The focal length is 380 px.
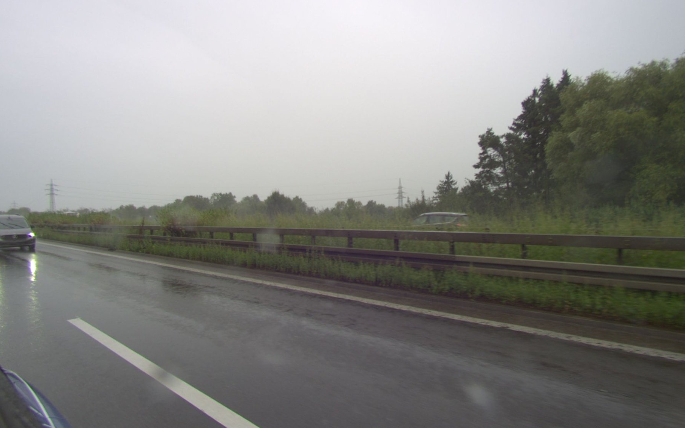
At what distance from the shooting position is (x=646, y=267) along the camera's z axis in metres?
5.24

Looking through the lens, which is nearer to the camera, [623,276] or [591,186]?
[623,276]

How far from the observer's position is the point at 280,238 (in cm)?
1147

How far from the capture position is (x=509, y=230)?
7.40 meters

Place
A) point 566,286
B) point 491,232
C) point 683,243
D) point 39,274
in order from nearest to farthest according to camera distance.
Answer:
point 683,243 → point 566,286 → point 491,232 → point 39,274

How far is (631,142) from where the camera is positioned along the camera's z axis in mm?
27050

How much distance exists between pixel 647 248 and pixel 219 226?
12.5 m

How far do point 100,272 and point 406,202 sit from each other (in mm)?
24691

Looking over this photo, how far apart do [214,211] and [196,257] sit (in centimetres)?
482

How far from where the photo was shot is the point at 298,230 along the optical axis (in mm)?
10223

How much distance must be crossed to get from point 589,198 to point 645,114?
651cm

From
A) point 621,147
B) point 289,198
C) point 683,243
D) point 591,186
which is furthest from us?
point 289,198

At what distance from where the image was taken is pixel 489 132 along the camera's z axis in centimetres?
4573

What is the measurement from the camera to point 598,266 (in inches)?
220

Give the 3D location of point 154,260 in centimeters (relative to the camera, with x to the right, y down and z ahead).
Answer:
(-689, 166, 1377)

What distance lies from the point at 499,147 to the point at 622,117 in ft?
55.9

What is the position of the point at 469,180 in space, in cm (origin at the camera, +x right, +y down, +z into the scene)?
(1600, -406, 4781)

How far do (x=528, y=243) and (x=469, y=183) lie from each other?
43.0 m

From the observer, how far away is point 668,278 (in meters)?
5.07

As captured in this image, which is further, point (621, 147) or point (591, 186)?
point (591, 186)

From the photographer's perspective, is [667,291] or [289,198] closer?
[667,291]

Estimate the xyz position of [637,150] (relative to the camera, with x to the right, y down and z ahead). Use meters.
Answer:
(21.92, -4.58, 28.40)

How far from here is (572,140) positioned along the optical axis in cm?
3176
